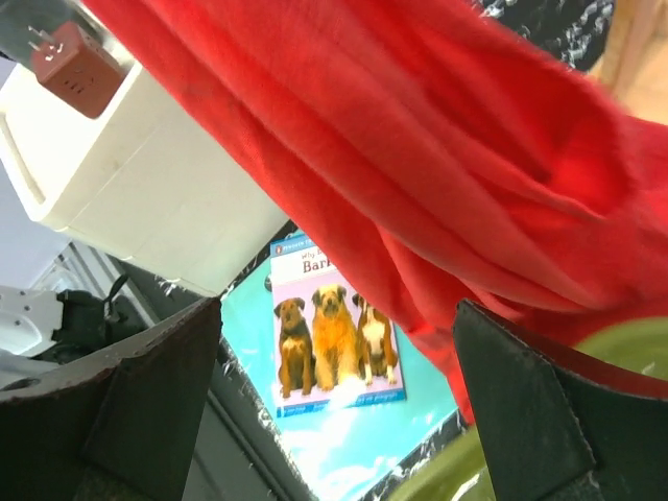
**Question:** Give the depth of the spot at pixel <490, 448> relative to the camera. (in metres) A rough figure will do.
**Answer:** Maybe 0.11 metres.

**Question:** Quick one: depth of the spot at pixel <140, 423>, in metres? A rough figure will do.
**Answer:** 0.09 metres.

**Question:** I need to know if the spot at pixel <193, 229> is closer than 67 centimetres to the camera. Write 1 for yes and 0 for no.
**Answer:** 1

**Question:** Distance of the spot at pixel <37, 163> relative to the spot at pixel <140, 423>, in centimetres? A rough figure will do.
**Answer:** About 46 centimetres apart.

